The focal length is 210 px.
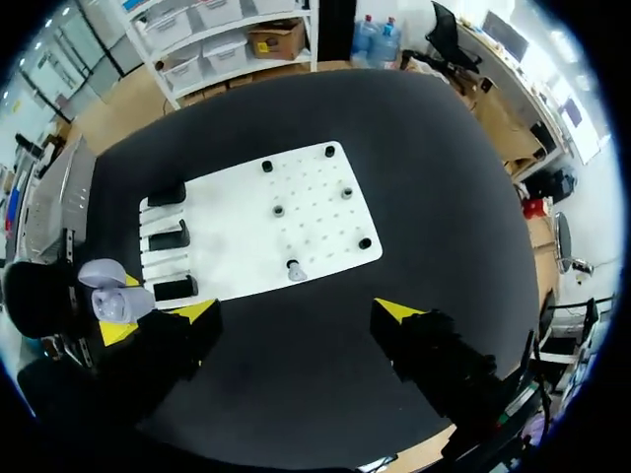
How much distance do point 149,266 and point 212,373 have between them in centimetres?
15.6

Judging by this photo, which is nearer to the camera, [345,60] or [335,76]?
[335,76]

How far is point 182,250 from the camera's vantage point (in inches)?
8.63

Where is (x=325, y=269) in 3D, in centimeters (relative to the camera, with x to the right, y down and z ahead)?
(2.4, 4.2, 21.5)

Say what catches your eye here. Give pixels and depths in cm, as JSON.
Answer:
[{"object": "earbud", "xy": [294, 271], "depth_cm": 18.3}]

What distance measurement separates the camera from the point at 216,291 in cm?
20.9

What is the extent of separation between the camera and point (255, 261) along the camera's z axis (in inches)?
8.57

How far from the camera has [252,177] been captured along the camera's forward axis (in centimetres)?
24.2

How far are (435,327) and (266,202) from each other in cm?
20.7

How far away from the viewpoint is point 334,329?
20.5 centimetres

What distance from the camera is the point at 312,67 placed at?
1285mm

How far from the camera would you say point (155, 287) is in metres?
0.18

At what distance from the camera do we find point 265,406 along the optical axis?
0.589 feet

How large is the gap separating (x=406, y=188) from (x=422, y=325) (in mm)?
219

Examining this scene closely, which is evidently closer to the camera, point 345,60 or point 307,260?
point 307,260

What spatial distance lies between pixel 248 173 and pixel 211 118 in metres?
0.14

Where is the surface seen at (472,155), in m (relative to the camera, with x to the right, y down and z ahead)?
(0.305, -0.135, 0.265)

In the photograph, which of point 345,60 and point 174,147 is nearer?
point 174,147
